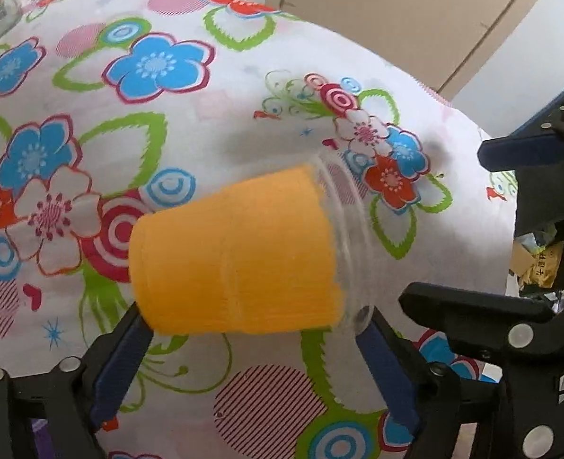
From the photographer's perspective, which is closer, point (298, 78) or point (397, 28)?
point (298, 78)

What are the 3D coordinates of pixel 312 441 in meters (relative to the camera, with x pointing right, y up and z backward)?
(0.020, -0.119, -0.132)

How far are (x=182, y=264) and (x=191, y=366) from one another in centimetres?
7.4

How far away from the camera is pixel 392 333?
3.60 inches

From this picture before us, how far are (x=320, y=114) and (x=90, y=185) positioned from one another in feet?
0.52

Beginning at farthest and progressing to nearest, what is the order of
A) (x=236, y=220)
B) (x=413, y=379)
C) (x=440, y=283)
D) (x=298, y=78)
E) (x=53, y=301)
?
(x=298, y=78) > (x=440, y=283) > (x=53, y=301) > (x=236, y=220) > (x=413, y=379)

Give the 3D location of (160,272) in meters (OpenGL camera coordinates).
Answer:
(-0.040, -0.015, -0.090)

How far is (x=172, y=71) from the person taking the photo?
0.18 metres

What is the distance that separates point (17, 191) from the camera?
134 mm

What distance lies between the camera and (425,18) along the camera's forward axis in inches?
31.25

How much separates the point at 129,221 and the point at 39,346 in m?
0.10

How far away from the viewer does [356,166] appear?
0.18 m

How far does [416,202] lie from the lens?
18.4 centimetres

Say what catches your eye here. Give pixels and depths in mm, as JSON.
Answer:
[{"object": "orange cup", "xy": [235, 256], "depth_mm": 89}, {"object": "flowered tablecloth", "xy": [250, 53], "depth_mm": 194}]

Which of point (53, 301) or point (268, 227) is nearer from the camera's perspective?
point (268, 227)

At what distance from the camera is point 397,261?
0.17 meters

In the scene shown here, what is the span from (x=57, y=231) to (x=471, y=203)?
293 mm

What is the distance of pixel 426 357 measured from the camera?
156 millimetres
